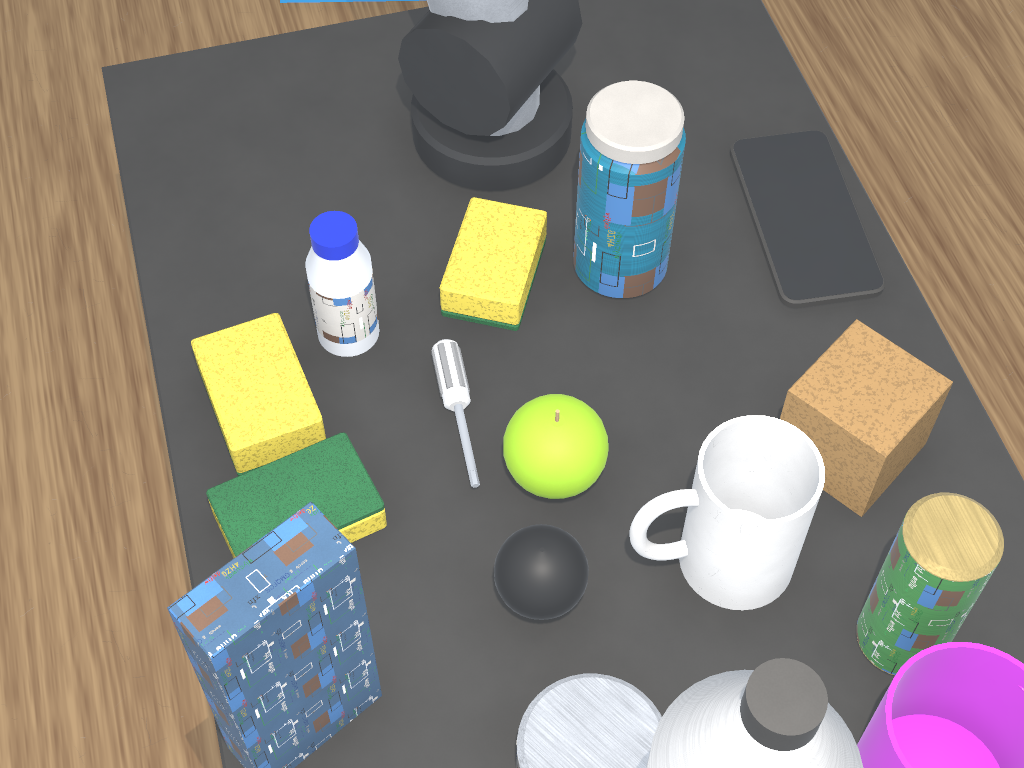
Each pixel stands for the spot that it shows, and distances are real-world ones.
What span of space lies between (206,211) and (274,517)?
282 millimetres

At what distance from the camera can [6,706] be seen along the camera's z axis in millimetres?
1577

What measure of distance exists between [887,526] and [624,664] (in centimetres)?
19.4

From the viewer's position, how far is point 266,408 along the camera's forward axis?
0.94 meters

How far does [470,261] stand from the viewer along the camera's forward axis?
39.82 inches

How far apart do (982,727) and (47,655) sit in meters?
1.09

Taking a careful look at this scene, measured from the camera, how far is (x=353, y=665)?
80.8cm

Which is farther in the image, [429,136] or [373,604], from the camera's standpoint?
[429,136]

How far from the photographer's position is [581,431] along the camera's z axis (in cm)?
90.4

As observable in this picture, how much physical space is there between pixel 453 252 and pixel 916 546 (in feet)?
1.28

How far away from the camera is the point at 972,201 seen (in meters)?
1.98

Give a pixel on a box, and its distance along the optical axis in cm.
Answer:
[282, 642], 72.6 cm

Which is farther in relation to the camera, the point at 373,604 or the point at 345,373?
the point at 345,373

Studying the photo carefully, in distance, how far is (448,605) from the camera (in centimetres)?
90.2

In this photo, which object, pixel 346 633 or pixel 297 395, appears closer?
pixel 346 633

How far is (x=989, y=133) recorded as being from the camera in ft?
6.73

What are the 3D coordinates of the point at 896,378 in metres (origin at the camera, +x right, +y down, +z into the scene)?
(0.236, -0.003, 0.908)

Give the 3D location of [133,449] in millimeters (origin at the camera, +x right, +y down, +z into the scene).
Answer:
(-450, 78, 1758)
